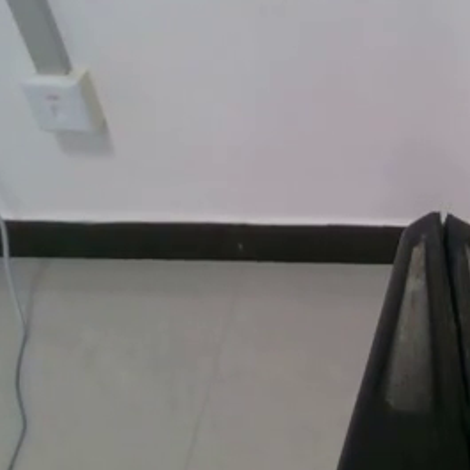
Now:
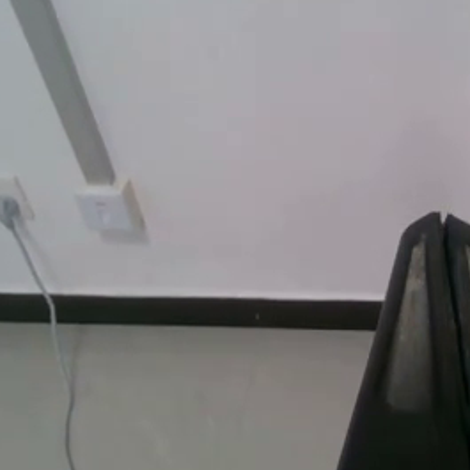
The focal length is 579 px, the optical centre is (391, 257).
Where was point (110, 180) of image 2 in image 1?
[65, 68]
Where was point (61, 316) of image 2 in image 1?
[16, 248]
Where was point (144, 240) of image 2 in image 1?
[106, 144]
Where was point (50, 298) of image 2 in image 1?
[4, 226]
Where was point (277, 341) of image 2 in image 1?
[262, 274]
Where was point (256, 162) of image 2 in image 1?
[232, 44]
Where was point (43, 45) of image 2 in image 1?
out of view
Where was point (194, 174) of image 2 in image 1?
[161, 61]
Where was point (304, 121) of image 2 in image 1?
out of view
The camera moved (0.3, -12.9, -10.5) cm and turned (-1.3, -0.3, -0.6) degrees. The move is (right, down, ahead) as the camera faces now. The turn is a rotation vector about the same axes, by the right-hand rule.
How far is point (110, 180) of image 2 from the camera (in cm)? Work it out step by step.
In image 1: (65, 68)
Lens distortion: small
Corrected for the turn = (65, 68) rotated by (1.3, 0.3, 0.6) degrees = (69, 51)
Parallax in y = 51 - 180 = -129 px
Pixels from centre = 51 - 257 = -206 px
Depth = (focal length · move down - pixels from centre · move ahead) / parallax = (579 · (-12.9) - (-206) · (-10.5)) / (-129) = (-7469.1 - 2163) / (-129) = -9632.1 / (-129) = 74.7 cm
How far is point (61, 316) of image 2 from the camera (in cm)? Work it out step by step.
In image 1: (16, 248)
Lens distortion: small
Corrected for the turn = (16, 248) rotated by (1.3, 0.3, 0.6) degrees = (20, 231)
Parallax in y = 231 - 316 = -85 px
Pixels from centre = 231 - 257 = -26 px
Depth = (focal length · move down - pixels from centre · move ahead) / parallax = (579 · (-12.9) - (-26) · (-10.5)) / (-85) = (-7469.1 - 273) / (-85) = -7742.1 / (-85) = 91.1 cm
